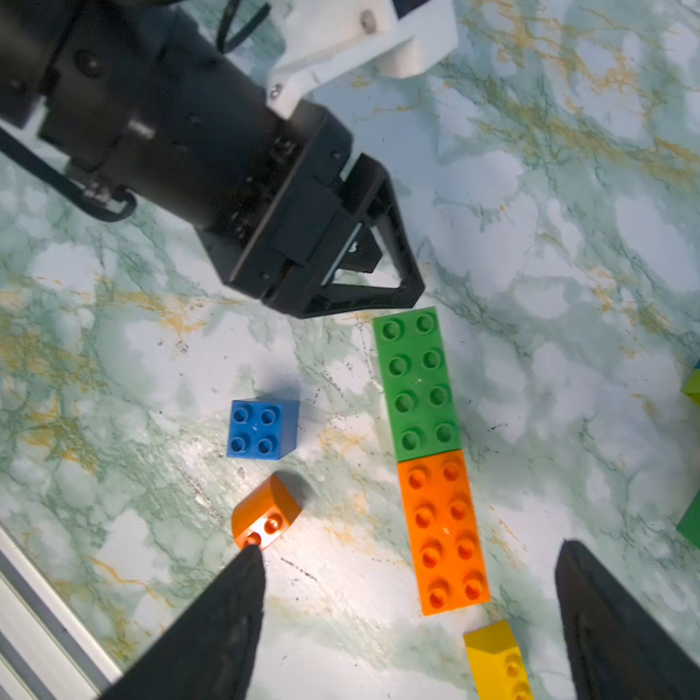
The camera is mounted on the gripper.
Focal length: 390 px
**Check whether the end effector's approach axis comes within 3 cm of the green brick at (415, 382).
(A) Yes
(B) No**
(A)

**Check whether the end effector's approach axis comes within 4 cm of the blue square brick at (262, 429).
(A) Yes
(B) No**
(B)

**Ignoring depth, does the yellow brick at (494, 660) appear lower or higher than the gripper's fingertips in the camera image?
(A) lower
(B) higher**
(A)

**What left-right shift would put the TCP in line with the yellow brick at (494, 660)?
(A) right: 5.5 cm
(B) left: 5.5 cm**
(A)

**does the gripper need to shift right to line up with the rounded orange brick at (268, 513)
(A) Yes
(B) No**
(B)

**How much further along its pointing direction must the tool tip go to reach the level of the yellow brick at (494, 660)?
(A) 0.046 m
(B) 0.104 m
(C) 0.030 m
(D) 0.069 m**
(D)

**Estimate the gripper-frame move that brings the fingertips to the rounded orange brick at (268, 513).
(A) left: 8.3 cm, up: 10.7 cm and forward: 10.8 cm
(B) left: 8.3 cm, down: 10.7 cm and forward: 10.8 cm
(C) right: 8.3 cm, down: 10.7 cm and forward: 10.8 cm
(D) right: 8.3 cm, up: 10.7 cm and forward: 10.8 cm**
(B)

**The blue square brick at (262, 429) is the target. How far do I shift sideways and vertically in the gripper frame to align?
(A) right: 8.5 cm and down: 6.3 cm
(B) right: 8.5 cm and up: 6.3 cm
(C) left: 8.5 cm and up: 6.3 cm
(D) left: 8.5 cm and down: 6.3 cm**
(D)

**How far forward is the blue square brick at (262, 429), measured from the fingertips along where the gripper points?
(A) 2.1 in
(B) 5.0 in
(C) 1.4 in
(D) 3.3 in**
(B)

